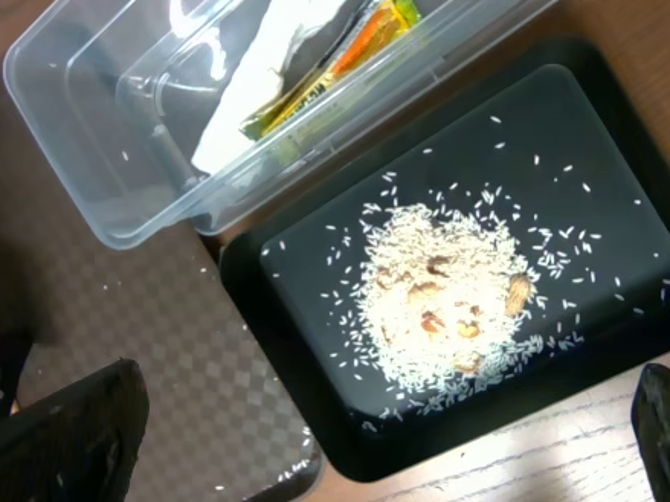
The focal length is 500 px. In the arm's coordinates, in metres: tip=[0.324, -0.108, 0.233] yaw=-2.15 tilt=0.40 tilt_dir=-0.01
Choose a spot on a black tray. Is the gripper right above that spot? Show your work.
Black tray: at (548, 107)
Where the gripper would land: (465, 243)
Offset right in the image ≈ 0.050 m
Offset up in the image ≈ 0.086 m
Image right, in the arm's axes = (cos(yaw), sin(yaw)) = (cos(-2.15), sin(-2.15)) = (-0.547, -0.837)
Image up, in the arm's axes = (-sin(yaw), cos(yaw)) = (0.837, -0.547)
Move = offset right × image right + offset up × image up = 0.050 × (-0.547, -0.837) + 0.086 × (0.837, -0.547) = (0.045, -0.089) m
Goal = tip + move = (0.324, -0.108) + (0.045, -0.089) = (0.369, -0.197) m
Length of the move = √(0.045² + (-0.089)²) = 0.100 m
Lined up (within 0.02 m)? 0.100 ≥ 0.02, so no
